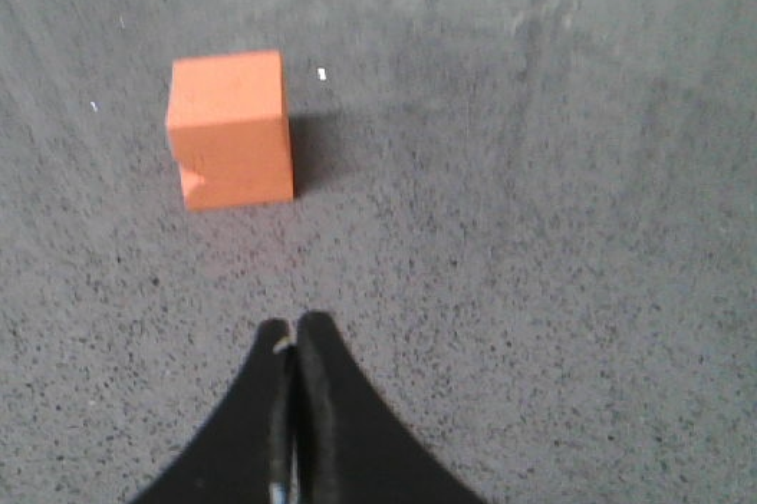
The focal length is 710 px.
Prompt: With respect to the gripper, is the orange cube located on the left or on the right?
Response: Left

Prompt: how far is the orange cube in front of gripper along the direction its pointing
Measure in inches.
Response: About 10.0 inches

